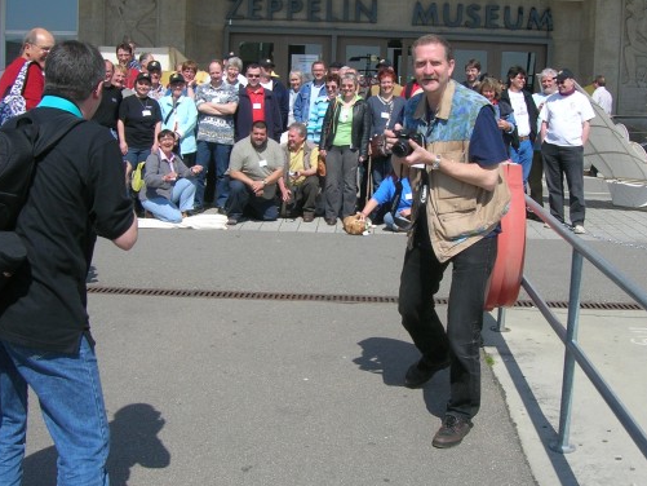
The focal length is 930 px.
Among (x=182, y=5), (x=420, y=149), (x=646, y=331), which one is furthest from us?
(x=182, y=5)

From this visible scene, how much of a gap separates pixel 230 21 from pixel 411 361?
1362 centimetres

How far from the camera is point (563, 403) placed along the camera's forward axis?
4.37 meters

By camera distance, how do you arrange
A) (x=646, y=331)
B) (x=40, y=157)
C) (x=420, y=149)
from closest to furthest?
(x=40, y=157) < (x=420, y=149) < (x=646, y=331)

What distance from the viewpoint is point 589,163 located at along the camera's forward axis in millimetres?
13980

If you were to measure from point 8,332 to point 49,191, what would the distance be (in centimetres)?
46

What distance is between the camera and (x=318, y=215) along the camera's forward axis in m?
11.3

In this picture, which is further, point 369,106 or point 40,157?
point 369,106

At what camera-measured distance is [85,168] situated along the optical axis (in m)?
3.01

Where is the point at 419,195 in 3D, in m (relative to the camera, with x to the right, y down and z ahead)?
(0.47, -0.23, 4.60)

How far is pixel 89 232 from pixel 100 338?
3055 millimetres

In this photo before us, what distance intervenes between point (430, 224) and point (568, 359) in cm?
91

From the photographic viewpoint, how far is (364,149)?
1077 centimetres

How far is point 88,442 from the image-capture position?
10.1 feet

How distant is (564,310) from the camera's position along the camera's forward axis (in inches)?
278

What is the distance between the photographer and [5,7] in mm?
18516

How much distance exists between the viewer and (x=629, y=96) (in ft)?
58.9

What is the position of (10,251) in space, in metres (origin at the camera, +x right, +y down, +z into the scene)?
(-0.95, 0.02, 2.88)

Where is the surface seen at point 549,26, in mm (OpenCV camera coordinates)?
(4508, -4315, 18347)

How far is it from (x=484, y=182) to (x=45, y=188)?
208 cm

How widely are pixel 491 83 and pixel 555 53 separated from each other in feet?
28.2

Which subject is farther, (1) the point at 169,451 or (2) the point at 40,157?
(1) the point at 169,451

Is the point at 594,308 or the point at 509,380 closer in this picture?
the point at 509,380
